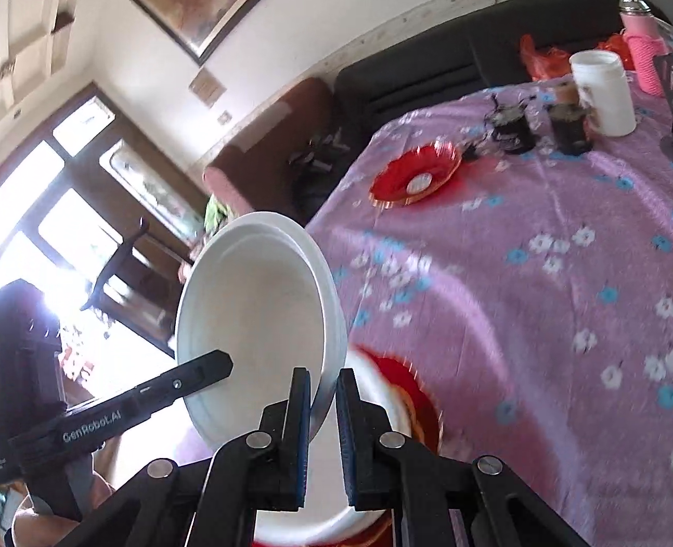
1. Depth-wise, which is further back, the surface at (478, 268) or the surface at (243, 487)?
surface at (478, 268)
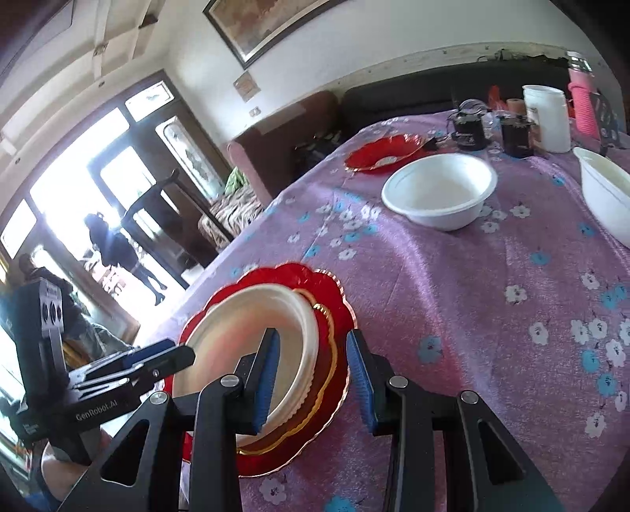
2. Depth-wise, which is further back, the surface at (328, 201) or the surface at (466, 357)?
surface at (328, 201)
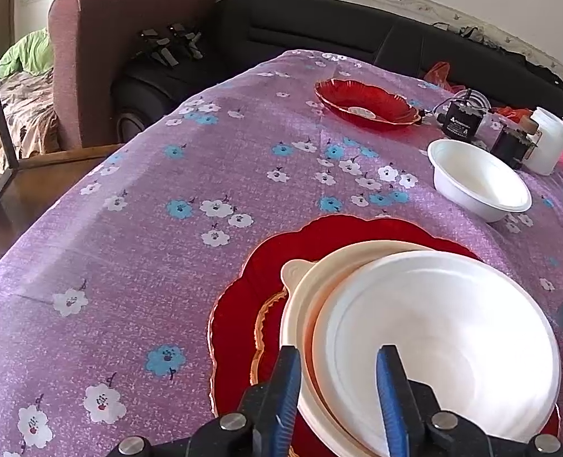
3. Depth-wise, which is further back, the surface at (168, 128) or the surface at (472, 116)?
surface at (472, 116)
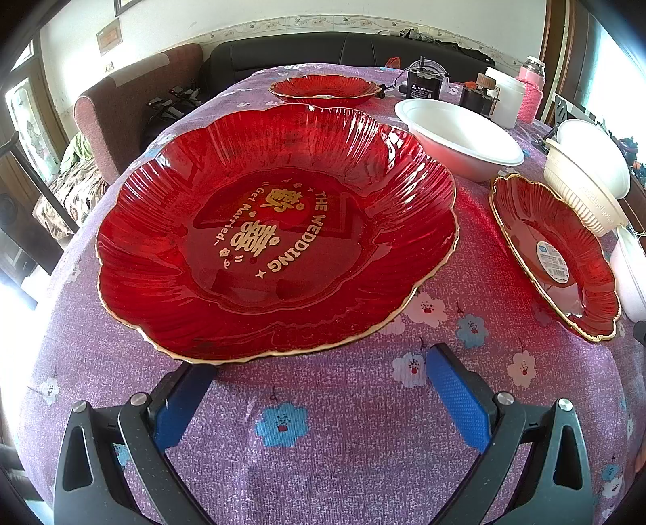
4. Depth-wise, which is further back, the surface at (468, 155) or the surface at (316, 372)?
surface at (468, 155)
